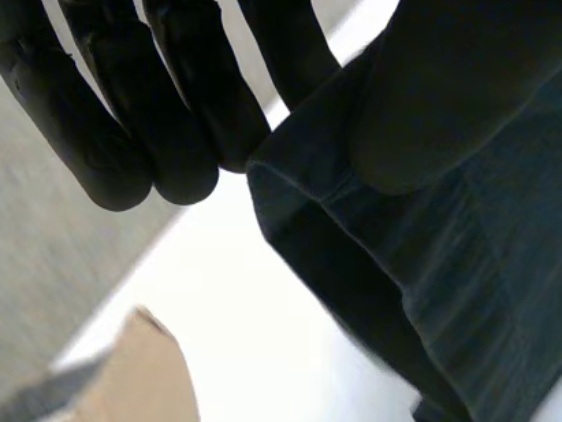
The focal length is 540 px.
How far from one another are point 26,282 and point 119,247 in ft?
0.413

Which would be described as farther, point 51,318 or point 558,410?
point 51,318

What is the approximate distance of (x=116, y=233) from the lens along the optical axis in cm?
71.4

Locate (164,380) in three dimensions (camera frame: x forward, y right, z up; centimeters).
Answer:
(44.4, -9.8, -14.2)

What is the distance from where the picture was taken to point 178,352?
46.9 centimetres

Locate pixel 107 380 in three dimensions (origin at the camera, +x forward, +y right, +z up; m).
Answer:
(0.487, -0.161, -0.157)

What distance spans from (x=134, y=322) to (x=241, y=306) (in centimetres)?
11.6

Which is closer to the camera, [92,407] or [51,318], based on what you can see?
[92,407]

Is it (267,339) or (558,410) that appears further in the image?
(267,339)

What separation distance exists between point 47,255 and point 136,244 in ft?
0.387

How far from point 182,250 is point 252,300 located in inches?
7.52

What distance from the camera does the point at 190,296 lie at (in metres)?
0.534

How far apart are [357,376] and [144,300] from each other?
334 mm

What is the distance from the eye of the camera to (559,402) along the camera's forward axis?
254mm

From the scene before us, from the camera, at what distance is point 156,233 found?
74.3cm

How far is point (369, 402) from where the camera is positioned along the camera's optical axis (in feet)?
1.042

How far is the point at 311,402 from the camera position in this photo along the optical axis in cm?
34.3

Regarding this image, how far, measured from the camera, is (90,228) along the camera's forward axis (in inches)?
27.26

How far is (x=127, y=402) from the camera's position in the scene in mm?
448

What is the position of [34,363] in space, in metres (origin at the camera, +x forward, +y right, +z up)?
(0.678, -0.321, -0.199)

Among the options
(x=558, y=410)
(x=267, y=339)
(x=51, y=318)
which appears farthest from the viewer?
(x=51, y=318)

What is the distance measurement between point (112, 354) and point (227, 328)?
129 mm

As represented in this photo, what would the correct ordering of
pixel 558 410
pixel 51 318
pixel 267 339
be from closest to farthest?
pixel 558 410 < pixel 267 339 < pixel 51 318
